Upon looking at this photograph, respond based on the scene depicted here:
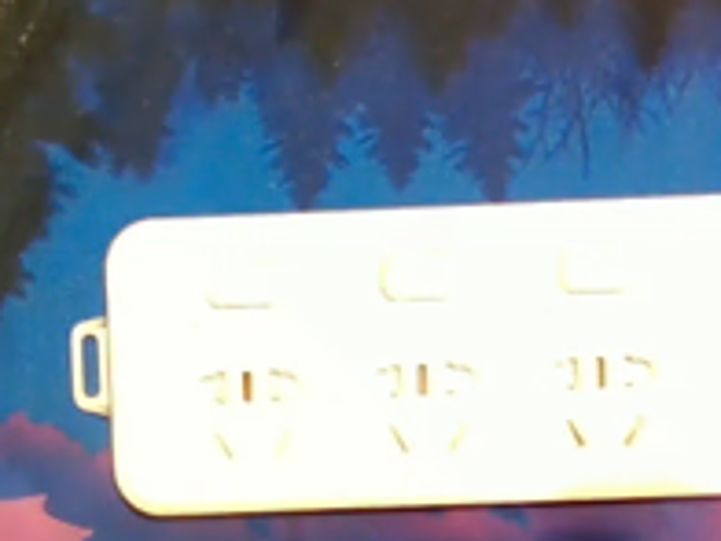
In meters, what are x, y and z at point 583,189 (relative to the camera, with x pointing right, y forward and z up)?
(0.055, 0.441, 0.020)

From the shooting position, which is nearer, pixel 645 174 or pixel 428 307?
pixel 428 307

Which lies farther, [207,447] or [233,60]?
[233,60]

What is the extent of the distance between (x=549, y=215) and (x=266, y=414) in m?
0.084

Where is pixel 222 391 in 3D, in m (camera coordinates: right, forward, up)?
(-0.032, 0.398, -0.029)

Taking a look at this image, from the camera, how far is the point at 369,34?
0.431 meters

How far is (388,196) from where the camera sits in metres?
0.432

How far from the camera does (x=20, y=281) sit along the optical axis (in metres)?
0.414

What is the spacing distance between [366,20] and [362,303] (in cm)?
7.6

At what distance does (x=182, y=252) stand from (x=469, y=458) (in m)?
0.085

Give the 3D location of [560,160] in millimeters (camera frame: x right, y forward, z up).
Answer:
(50, 440, 28)

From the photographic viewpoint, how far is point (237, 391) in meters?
0.399

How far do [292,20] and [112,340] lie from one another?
0.096m

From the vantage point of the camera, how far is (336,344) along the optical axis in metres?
0.403

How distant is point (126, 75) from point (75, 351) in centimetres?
7.1

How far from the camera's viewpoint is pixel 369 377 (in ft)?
1.327

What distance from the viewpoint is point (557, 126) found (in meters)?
0.440

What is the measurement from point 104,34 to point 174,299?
0.073 meters

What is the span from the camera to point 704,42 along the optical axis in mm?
447

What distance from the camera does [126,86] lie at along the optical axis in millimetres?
420

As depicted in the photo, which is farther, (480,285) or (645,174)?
(645,174)
